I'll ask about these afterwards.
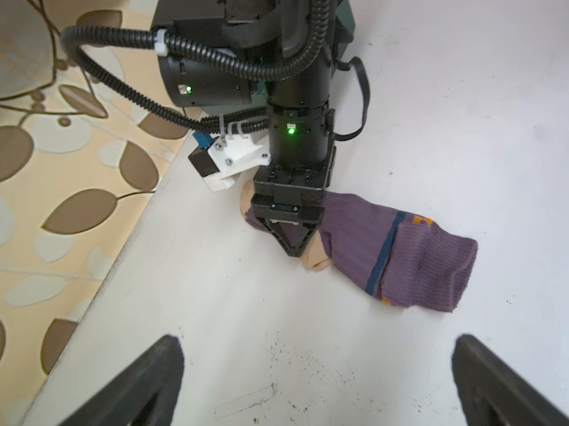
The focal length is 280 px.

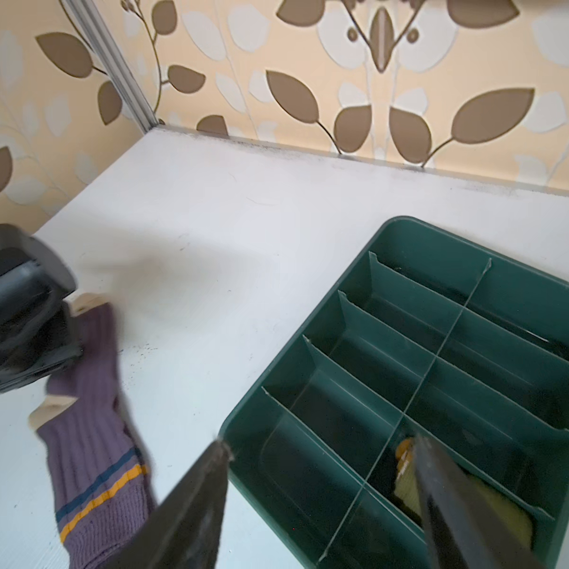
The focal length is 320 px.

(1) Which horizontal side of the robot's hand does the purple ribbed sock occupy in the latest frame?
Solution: left
